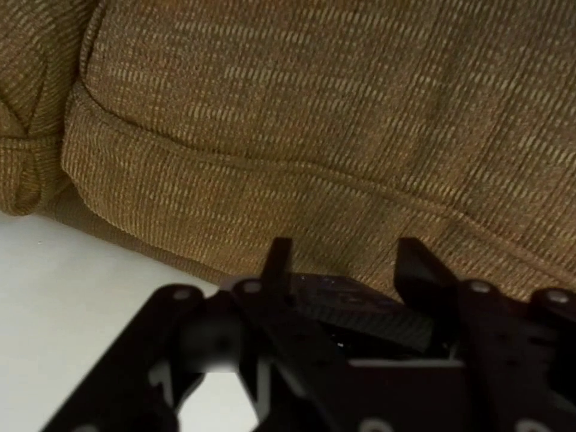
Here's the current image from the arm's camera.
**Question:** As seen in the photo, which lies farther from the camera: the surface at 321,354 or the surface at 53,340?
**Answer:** the surface at 53,340

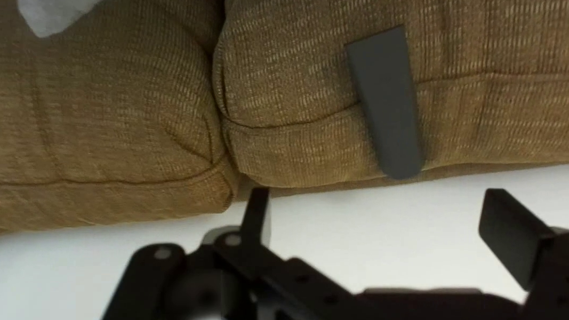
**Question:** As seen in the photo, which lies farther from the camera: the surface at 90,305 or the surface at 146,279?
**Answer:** the surface at 90,305

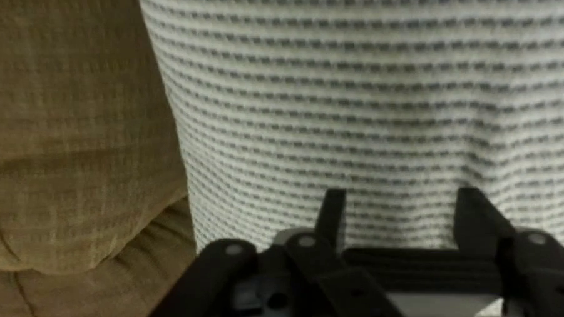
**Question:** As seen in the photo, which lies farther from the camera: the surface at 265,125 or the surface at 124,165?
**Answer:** the surface at 124,165

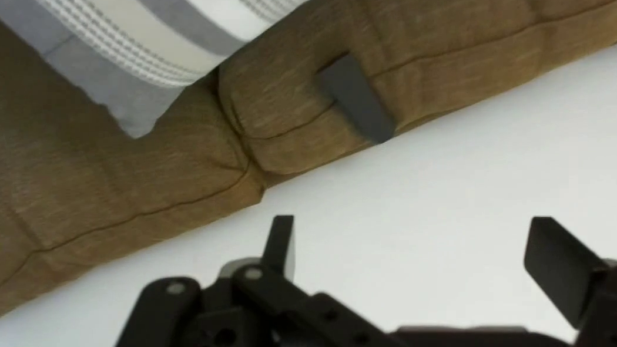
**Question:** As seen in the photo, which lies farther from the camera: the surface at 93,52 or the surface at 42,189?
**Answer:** the surface at 42,189

